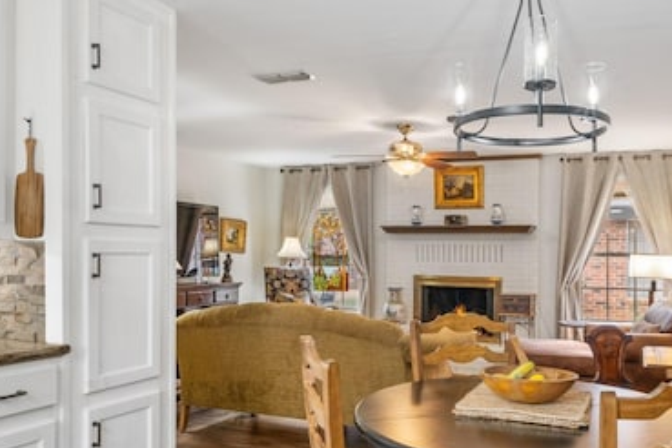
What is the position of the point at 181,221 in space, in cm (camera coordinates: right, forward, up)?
(-163, 715, 2)

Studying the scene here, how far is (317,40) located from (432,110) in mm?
1810

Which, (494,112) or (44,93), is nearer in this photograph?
(494,112)

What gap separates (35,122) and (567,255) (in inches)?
229

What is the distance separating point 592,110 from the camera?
2160 mm

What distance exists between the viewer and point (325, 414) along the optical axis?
1684mm

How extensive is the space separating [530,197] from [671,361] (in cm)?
351

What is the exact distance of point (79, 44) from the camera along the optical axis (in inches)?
112

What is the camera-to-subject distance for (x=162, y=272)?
3.19 meters

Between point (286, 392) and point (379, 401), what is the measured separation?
2167 mm

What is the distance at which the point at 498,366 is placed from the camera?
9.27 feet

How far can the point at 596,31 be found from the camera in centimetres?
326

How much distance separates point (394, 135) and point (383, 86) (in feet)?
5.97

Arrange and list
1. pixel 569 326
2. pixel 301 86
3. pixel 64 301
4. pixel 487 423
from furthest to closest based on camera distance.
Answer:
pixel 569 326
pixel 301 86
pixel 64 301
pixel 487 423

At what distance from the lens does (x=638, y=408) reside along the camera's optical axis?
4.03 ft

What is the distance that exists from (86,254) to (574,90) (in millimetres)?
3323

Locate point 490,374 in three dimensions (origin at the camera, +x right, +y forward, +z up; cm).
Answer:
(54, 216, -53)

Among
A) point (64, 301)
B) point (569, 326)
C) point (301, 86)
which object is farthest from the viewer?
point (569, 326)

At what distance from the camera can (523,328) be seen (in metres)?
7.21

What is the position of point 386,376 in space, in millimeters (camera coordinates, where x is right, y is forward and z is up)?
(325, 3916, -950)

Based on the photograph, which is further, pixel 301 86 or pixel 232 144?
pixel 232 144

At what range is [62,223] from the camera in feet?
8.98

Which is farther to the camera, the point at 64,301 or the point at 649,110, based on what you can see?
the point at 649,110
